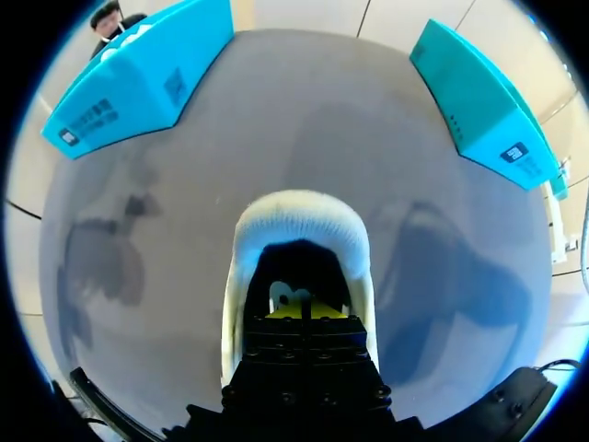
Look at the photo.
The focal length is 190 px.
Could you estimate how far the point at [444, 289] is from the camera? 17.2 centimetres.
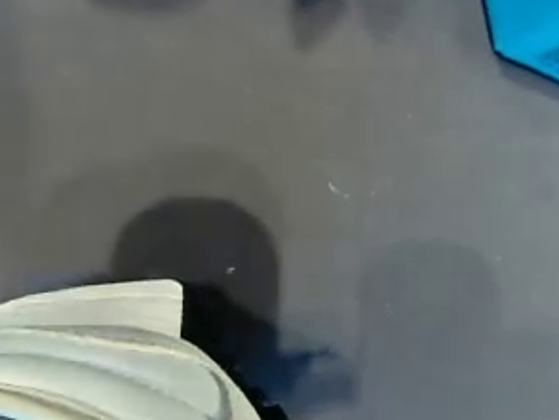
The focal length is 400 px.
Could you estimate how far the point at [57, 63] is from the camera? 15.7 centimetres.
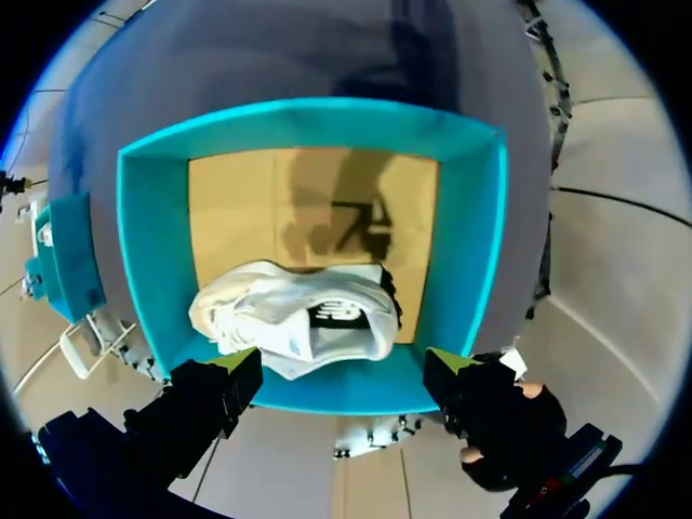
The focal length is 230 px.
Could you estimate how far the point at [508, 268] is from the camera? 30.9 centimetres.
